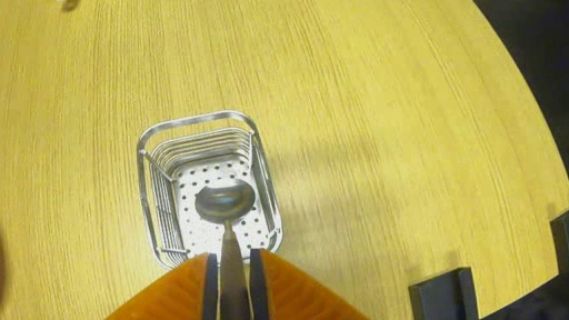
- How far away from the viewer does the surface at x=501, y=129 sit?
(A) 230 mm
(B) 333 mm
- B
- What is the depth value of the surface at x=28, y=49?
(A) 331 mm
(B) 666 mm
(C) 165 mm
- A
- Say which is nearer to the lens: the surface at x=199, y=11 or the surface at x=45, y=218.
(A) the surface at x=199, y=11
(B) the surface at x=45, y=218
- B
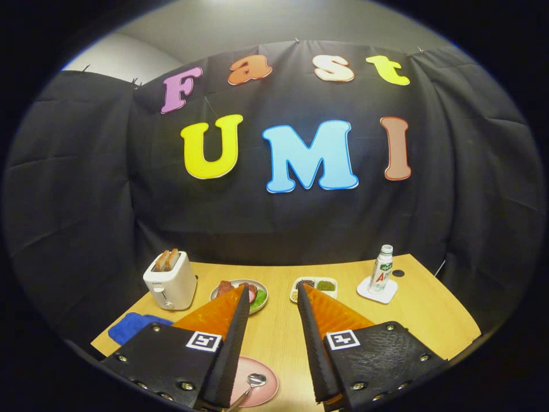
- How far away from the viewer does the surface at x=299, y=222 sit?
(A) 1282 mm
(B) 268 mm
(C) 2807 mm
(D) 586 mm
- D
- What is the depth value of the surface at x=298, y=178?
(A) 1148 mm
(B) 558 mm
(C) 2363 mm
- B
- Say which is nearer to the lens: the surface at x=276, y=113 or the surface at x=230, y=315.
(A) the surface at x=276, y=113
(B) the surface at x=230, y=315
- B
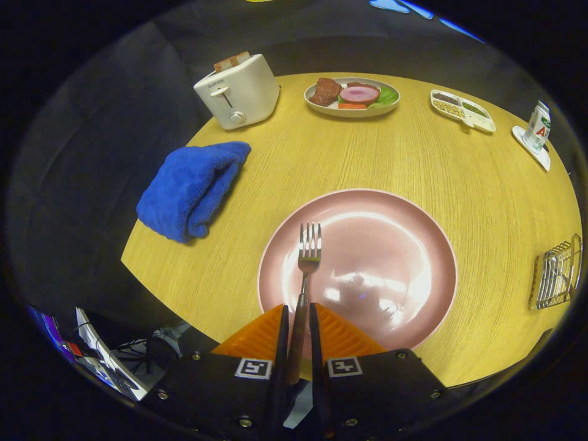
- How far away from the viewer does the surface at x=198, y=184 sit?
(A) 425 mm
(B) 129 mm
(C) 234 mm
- C
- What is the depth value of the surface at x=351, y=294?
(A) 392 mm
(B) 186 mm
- B
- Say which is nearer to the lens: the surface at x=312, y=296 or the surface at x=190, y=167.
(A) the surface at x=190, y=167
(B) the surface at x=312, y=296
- B
